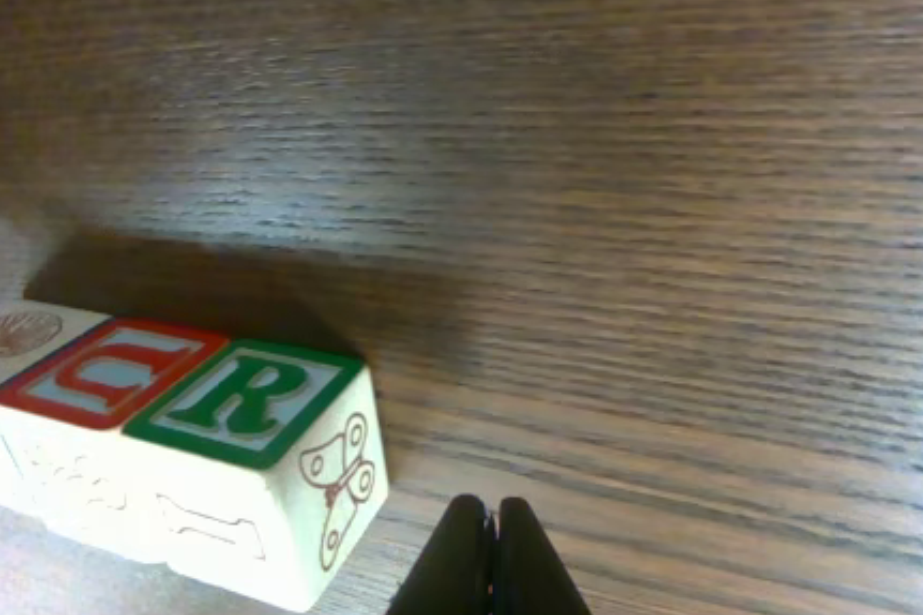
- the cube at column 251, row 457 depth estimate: 10.1 centimeters.
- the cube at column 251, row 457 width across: 4.5 centimeters.
